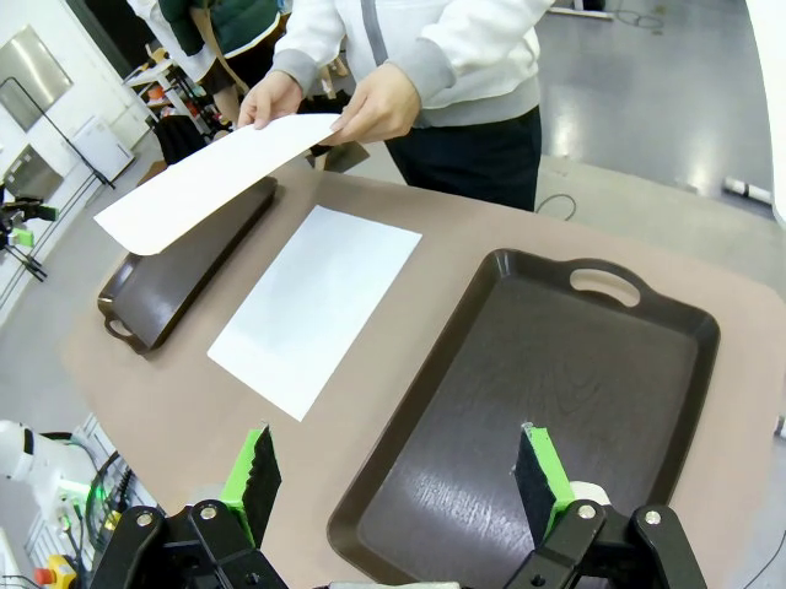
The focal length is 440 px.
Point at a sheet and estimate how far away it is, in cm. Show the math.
Position in the image: (310, 306)
Endpoints: (253, 388), (365, 220)
Size in the image = √((365 − 253)² + (388 − 220)²) = 202 px
Actual size ≈ 29.4 cm
Depth = focal length × actual size ÷ size in the image = 440 × 29.4 ÷ 202 = 64.0 cm
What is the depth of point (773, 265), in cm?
120.5
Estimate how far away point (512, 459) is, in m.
0.410
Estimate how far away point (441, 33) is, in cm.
47.9
